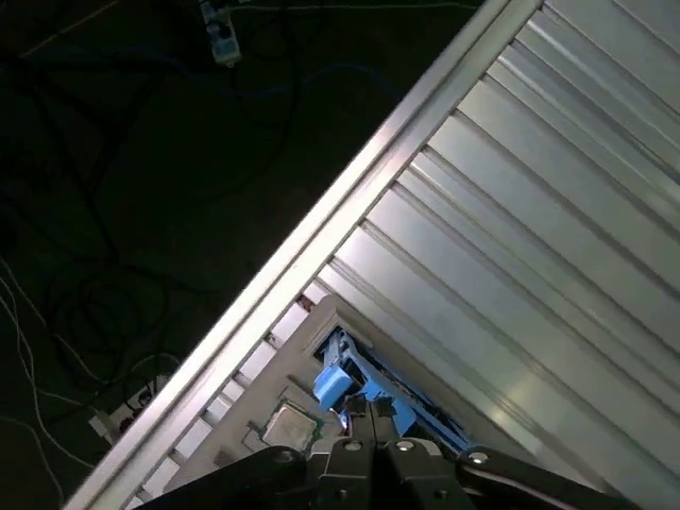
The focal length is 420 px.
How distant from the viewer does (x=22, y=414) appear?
1.135m

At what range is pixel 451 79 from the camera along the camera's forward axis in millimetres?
346

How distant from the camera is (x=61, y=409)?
113.5cm

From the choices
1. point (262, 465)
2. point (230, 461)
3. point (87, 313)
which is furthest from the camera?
point (87, 313)

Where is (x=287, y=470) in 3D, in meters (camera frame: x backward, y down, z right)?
(-0.101, 0.051, -0.013)

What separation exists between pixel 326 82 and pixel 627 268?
3.239 ft

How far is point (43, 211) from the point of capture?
112.5 centimetres

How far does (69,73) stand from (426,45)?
0.981m

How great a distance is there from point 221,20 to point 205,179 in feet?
1.409

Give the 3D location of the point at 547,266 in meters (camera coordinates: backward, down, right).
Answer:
(-0.343, 0.005, 0.170)

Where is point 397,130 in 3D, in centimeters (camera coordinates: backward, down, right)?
(-34.3, -10.6, 4.8)

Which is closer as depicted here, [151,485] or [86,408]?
[151,485]

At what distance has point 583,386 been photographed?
0.339 metres

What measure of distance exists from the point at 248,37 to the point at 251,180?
0.396 meters

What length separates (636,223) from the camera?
0.345m

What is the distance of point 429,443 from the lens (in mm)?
114

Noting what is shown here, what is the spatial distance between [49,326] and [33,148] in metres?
0.487

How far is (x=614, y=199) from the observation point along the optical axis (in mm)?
346

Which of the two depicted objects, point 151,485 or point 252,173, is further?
point 252,173

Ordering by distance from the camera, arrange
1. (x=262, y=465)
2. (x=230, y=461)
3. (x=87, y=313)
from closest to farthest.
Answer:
1. (x=262, y=465)
2. (x=230, y=461)
3. (x=87, y=313)

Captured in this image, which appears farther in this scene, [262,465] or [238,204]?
[238,204]

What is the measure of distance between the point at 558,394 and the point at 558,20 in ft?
1.027

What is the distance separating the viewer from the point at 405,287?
13.35 inches
